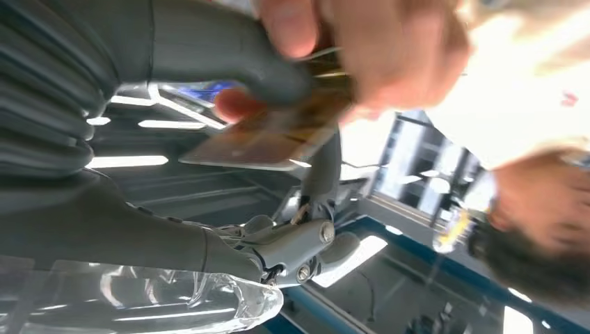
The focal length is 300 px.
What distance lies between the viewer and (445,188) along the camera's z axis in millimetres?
1718

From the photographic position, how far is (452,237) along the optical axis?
5.391ft

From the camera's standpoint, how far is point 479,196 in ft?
5.115

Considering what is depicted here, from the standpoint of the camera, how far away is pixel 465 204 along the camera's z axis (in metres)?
1.590
